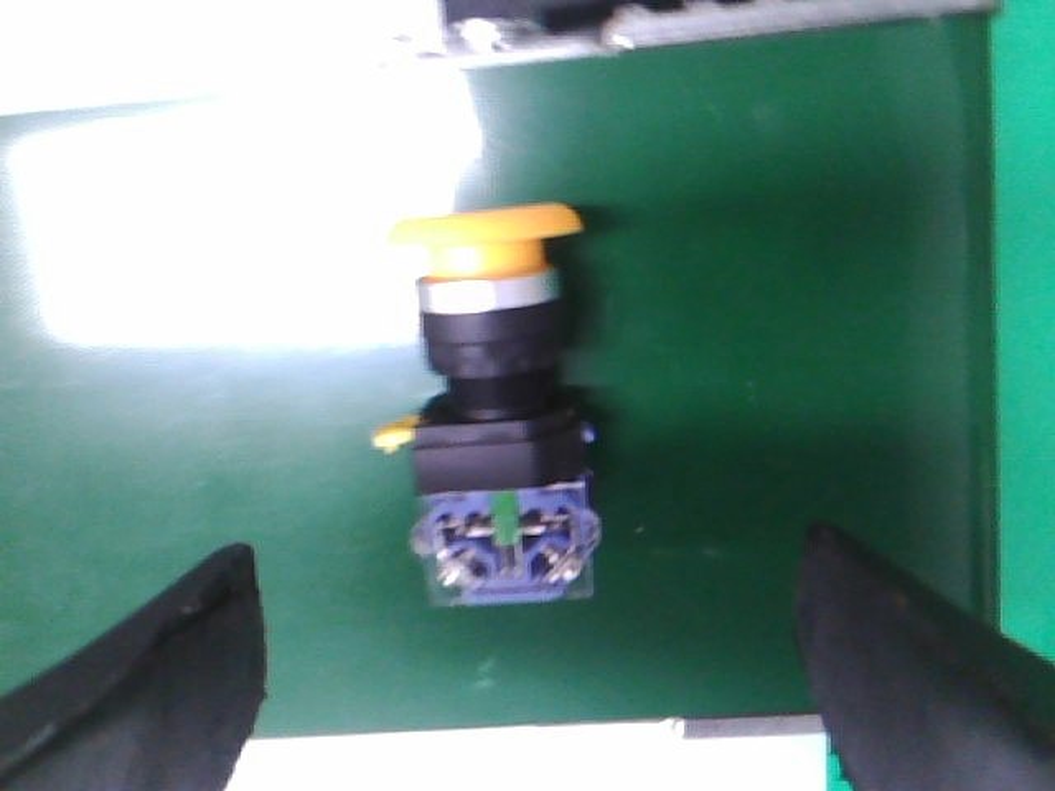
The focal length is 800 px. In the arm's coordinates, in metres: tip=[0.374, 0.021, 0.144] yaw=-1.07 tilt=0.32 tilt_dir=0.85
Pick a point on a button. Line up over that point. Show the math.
Button: at (495, 429)
Where the gripper would land: (565, 508)
Offset right in the picture ≈ -0.013 m
Offset up in the picture ≈ 0.018 m
Picture right, in the arm's axes = (cos(yaw), sin(yaw)) = (cos(-1.07), sin(-1.07)) = (0.480, -0.877)
Picture up, in the arm's axes = (-sin(yaw), cos(yaw)) = (0.877, 0.480)
Move = offset right · picture right + offset up · picture up = -0.013 · (0.480, -0.877) + 0.018 · (0.877, 0.480) = (0.010, 0.020) m
Goal = tip + move = (0.374, 0.021) + (0.010, 0.020) = (0.384, 0.041) m
Distance to move = √(0.010² + 0.020²) = 0.022 m
Lined up already (within 0.02 m)? 0.022 ≥ 0.02, so no
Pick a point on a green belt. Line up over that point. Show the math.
Green belt: at (790, 330)
Where the gripper would land: (565, 508)
Offset right in the picture ≈ 0.052 m
Offset up in the picture ≈ 0.037 m
Picture right, in the arm's axes = (cos(yaw), sin(yaw)) = (cos(-1.07), sin(-1.07)) = (0.480, -0.877)
Picture up, in the arm's axes = (-sin(yaw), cos(yaw)) = (0.877, 0.480)
Move = offset right · picture right + offset up · picture up = 0.052 · (0.480, -0.877) + 0.037 · (0.877, 0.480) = (0.057, -0.028) m
Goal = tip + move = (0.374, 0.021) + (0.057, -0.028) = (0.431, -0.007) m
Distance to move = √(0.057² + (-0.028)²) = 0.064 m
Lined up already (within 0.02 m)? 0.064 ≥ 0.02, so no
